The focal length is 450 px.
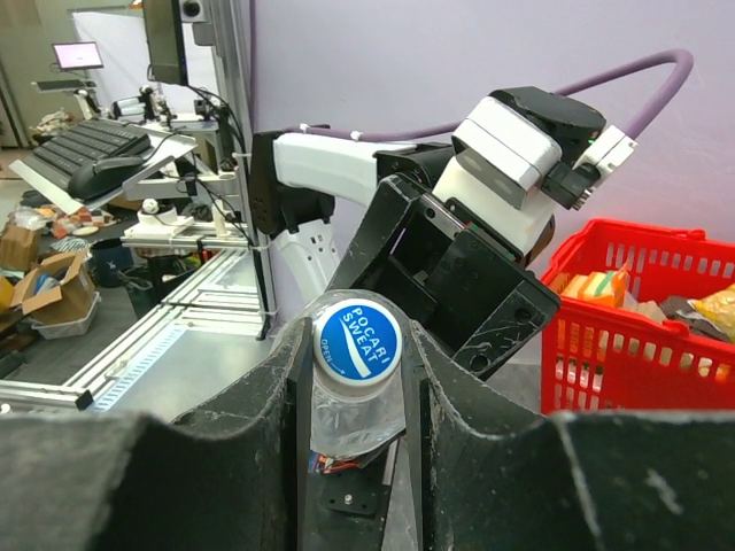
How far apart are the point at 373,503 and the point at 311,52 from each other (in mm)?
661

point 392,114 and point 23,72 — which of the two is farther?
point 23,72

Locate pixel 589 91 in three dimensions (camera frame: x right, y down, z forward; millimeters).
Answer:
(334, -277, 665)

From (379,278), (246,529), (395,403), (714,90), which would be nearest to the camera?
(246,529)

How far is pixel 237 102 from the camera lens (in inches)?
28.97

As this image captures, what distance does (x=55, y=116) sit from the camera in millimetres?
4319

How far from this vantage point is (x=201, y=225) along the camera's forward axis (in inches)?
56.20

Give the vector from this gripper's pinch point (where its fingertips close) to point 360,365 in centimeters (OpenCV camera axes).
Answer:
(0.0, 1.2, 0.1)

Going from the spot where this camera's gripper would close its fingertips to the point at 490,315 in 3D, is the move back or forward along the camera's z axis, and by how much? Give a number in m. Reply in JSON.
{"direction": "forward", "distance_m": 0.070}

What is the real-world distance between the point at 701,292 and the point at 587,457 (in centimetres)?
80.9

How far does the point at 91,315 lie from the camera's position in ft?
8.073

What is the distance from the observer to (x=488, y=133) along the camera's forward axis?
190 mm

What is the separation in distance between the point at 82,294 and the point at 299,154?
2.447 metres

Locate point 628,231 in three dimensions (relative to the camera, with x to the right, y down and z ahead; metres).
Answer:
(0.420, -0.073, 0.712)

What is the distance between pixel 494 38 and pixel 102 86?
4.266 m

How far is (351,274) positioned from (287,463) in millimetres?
180

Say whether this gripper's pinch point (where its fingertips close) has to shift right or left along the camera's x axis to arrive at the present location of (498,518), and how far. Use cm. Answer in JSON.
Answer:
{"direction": "right", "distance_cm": 1.7}

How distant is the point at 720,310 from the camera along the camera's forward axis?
0.599 meters

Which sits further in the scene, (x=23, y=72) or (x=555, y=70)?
(x=23, y=72)

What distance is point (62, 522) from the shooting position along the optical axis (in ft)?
0.097

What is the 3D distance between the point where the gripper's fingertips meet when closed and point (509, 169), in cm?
9.5

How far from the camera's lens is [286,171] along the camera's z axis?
48.8 cm

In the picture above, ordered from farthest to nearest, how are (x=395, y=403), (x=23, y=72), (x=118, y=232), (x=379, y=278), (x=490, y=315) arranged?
(x=23, y=72), (x=118, y=232), (x=379, y=278), (x=490, y=315), (x=395, y=403)

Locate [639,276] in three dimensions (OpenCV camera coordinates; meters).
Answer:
(0.442, -0.002, 0.721)

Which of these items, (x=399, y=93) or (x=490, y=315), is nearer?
(x=490, y=315)

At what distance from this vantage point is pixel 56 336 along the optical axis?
2.355m

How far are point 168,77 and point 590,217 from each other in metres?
0.678
